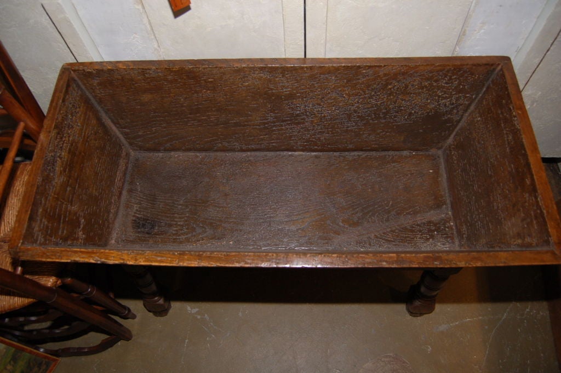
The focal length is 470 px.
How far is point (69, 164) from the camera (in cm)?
145.0
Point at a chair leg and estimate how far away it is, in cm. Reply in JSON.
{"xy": [98, 297], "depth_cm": 151.2}
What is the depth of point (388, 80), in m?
1.512
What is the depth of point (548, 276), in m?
1.743
